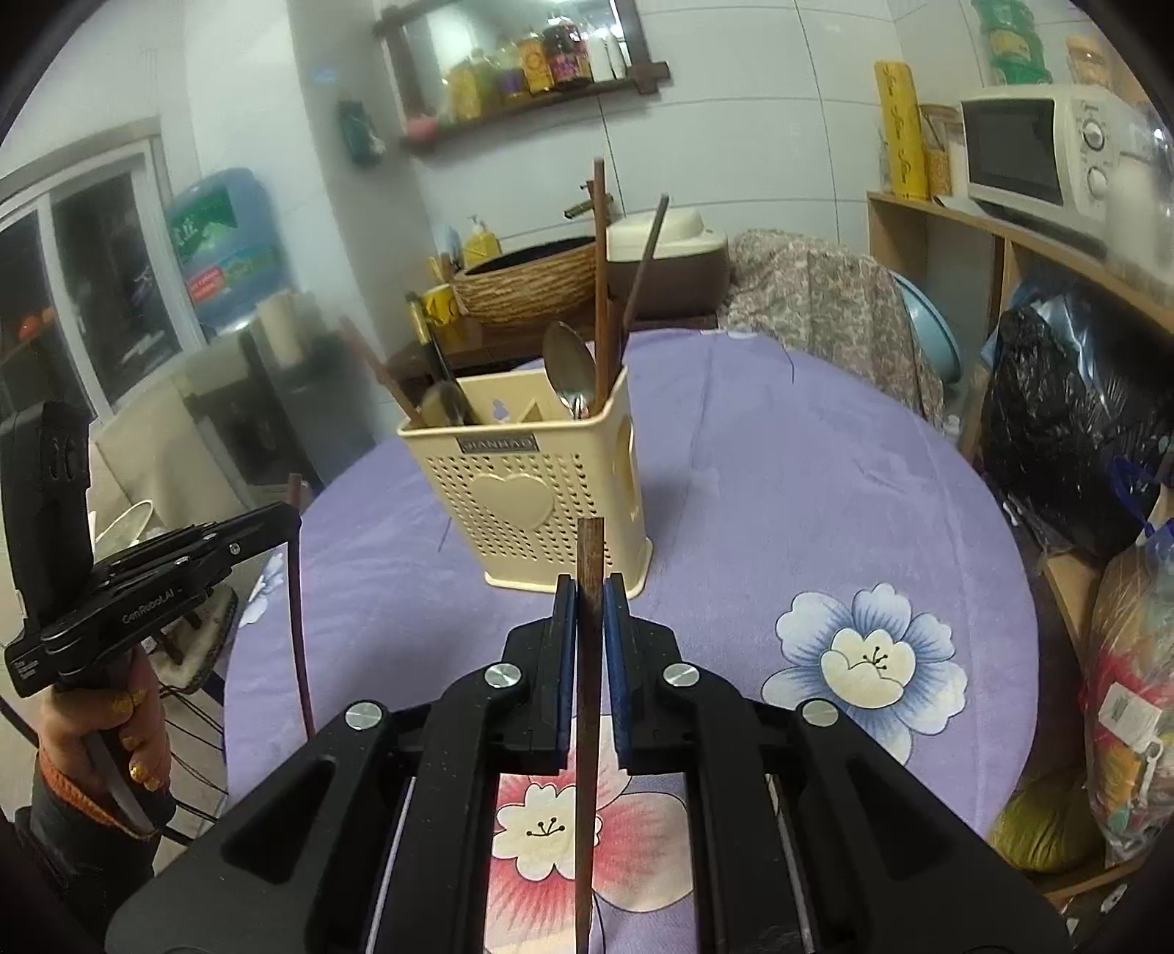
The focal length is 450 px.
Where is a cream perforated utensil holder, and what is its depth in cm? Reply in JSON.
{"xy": [515, 481], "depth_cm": 26.8}
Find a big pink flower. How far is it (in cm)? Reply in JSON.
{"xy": [642, 829], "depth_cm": 18.6}
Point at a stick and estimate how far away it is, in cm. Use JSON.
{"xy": [588, 571], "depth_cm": 11.9}
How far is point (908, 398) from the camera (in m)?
0.742
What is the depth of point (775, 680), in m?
0.239
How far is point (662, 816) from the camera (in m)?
0.190
